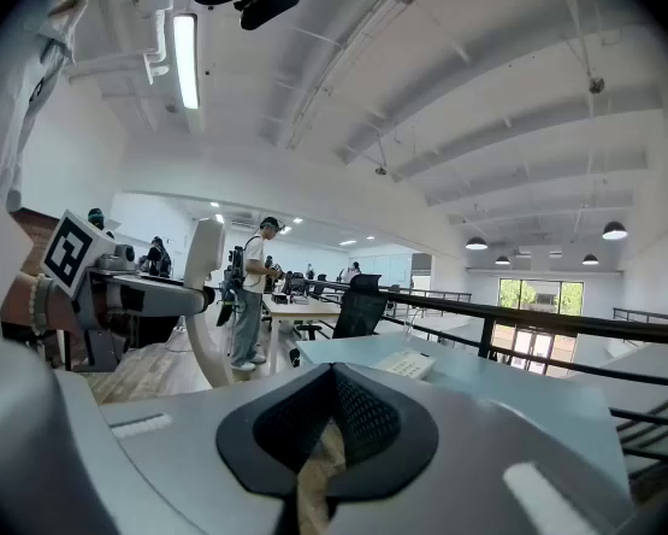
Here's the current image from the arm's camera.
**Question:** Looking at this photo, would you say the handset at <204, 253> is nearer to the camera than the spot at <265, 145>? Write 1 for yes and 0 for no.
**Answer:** 1

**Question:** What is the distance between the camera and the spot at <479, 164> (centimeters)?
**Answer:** About 305.6 cm

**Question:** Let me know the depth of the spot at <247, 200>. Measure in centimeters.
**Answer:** About 312.1 cm

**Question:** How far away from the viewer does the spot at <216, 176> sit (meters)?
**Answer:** About 2.821 m

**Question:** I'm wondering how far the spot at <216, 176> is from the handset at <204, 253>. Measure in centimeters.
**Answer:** About 374.4 cm

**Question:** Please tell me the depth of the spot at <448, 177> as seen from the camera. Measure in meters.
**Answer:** About 3.887 m

